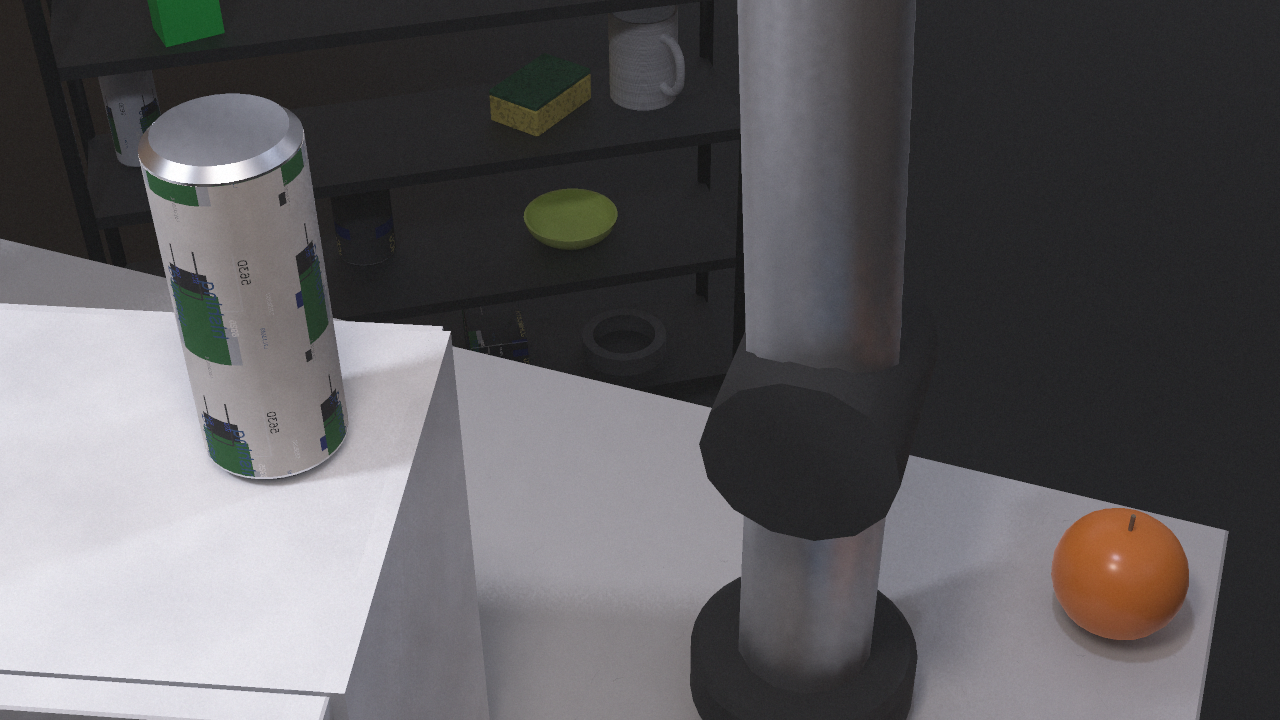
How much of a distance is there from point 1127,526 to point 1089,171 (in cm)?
160.8

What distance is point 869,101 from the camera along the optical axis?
2.093ft

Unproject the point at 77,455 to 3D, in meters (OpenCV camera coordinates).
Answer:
(-0.208, 0.035, 0.628)

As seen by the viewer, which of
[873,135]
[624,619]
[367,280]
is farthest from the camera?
[367,280]

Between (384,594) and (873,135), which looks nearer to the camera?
(384,594)

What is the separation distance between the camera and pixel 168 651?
0.553 meters

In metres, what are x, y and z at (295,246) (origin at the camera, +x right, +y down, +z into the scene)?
(-0.114, -0.037, 0.561)

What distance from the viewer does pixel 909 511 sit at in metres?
0.993

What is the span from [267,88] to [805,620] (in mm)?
1990

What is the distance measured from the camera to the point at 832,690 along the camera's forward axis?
0.845 metres

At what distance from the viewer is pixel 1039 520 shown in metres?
0.986

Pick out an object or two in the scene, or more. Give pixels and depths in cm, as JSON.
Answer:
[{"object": "can", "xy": [247, 282], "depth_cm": 55.7}]

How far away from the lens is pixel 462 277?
191.3 centimetres

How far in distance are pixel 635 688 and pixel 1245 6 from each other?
227.4 cm

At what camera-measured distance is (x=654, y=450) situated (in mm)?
1036

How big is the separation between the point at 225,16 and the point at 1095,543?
43.78 inches

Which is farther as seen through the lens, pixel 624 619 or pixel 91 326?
pixel 624 619

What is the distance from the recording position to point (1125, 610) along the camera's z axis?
87.7cm
